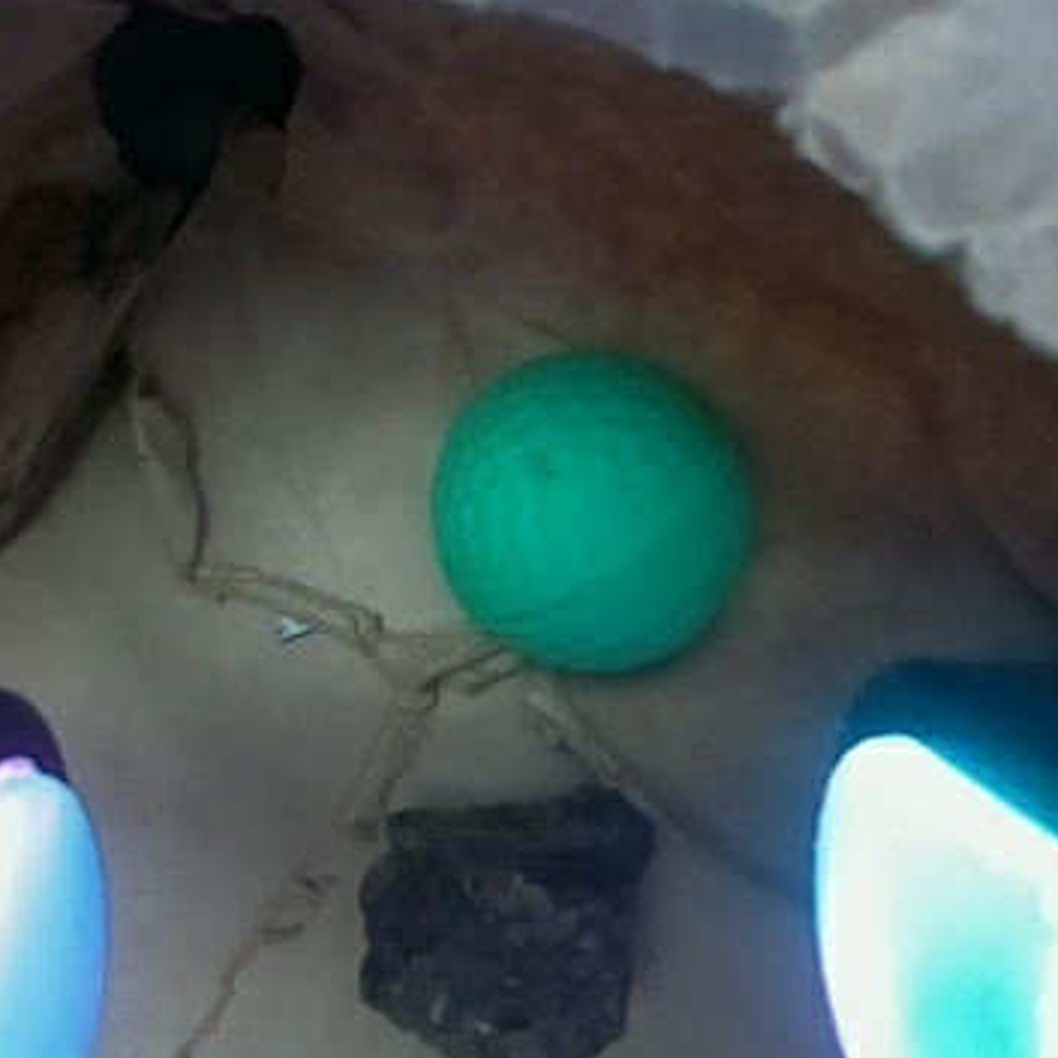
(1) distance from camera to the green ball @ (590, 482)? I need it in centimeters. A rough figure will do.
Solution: Close to 12 centimeters.
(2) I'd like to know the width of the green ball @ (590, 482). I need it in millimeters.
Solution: 40 millimeters wide.
